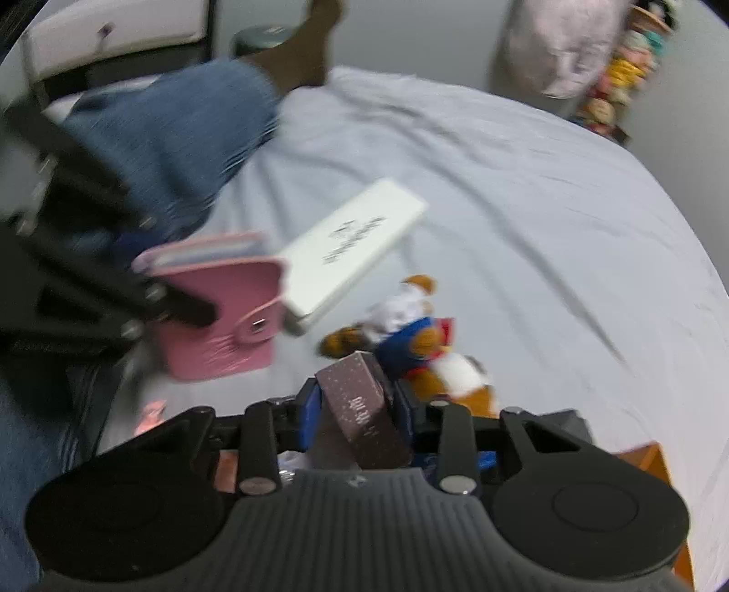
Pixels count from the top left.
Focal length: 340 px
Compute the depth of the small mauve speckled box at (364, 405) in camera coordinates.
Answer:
12.9 cm
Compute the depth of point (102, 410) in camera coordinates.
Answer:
17.3 cm
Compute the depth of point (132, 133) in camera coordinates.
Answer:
16.6 cm
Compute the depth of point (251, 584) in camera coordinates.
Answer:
3.1 cm
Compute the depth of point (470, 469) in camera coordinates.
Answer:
6.2 cm
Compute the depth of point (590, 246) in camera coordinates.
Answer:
39.9 cm
